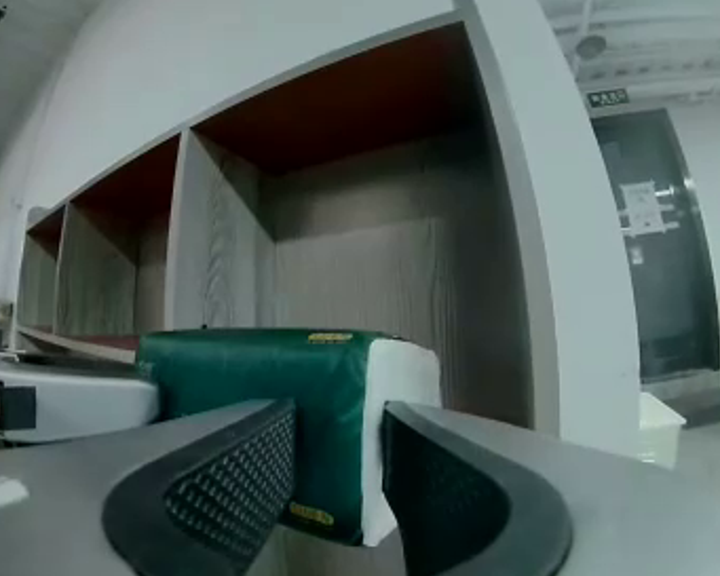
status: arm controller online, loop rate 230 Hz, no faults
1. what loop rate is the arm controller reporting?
The arm controller is reporting a loop rate of 230 Hz.
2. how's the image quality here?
a bit soft, with wide-angle distortion
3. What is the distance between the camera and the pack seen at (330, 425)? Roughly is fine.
4 in
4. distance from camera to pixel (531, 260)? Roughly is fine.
5 in
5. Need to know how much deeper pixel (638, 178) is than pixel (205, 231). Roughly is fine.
74 in
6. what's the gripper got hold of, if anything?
a green and white pack
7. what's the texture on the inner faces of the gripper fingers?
They have a dark, grid-like textured surface.
